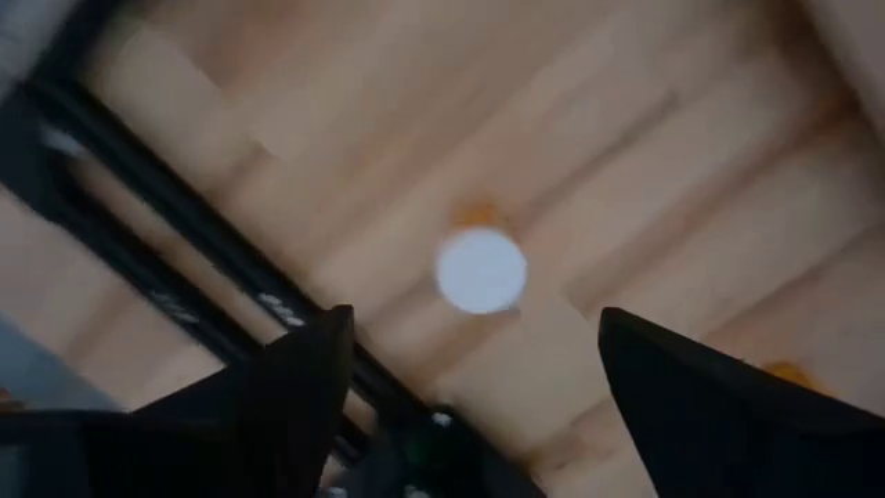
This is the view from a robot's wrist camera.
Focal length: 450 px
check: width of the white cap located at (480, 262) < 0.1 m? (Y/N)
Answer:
Y
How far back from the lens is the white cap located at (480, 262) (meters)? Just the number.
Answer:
0.220
